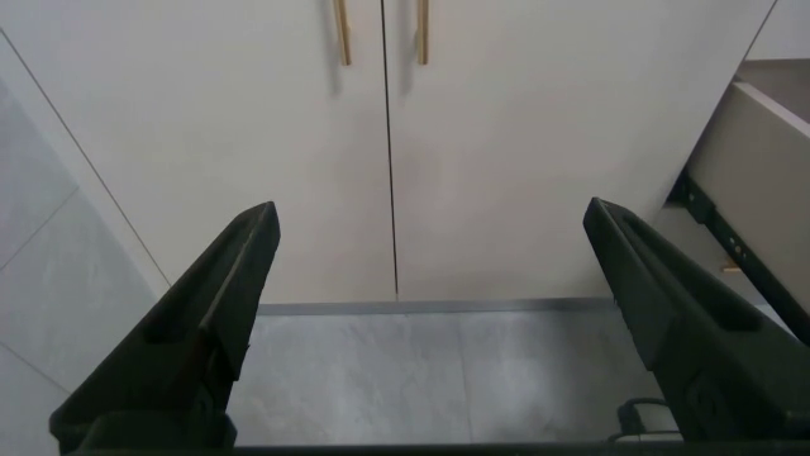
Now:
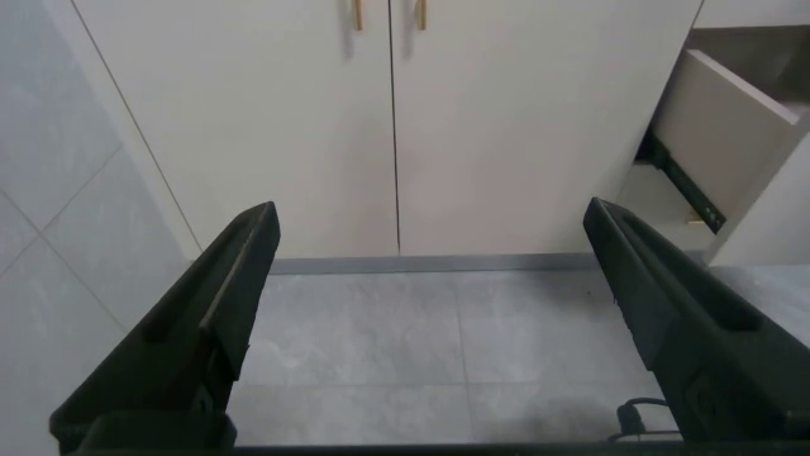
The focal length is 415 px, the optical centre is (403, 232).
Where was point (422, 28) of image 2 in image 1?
[424, 61]
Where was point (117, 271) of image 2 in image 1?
[72, 334]
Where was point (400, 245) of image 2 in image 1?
[398, 288]
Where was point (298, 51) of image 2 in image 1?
[276, 86]
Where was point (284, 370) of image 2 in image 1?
[268, 432]
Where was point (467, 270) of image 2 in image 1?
[472, 310]
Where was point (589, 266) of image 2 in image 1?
[606, 305]
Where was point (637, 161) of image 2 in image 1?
[668, 203]
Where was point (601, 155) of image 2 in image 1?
[628, 197]
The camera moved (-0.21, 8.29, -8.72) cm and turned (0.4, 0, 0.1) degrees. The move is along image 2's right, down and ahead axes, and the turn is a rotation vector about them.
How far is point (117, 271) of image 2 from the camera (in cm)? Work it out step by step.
Same point in image 1: (72, 334)
Lens distortion: small
Corrected for the turn = (72, 334) rotated by (-0.4, 0, -0.1) degrees = (72, 338)
Shift in y = 338 - 271 = 67 px
Pixels from centre = 338 - 232 = 106 px
Depth = (focal length * move down - pixels from centre * move ahead) / shift = (415 * 8.29 - 106 * (-8.72)) / 67 = (3440.35 - (-924.32)) / 67 = 4364.67 / 67 = 65.1 cm
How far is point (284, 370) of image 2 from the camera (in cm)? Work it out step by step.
Same point in image 1: (268, 432)
Lens distortion: small
Corrected for the turn = (268, 432) rotated by (-0.4, 0, -0.1) degrees = (268, 436)
Shift in y = 436 - 370 = 66 px
Pixels from centre = 436 - 232 = 204 px
Depth = (focal length * move down - pixels from centre * move ahead) / shift = (415 * 8.29 - 204 * (-8.72)) / 66 = (3440.35 - (-1778.88)) / 66 = 5219.23 / 66 = 79.1 cm
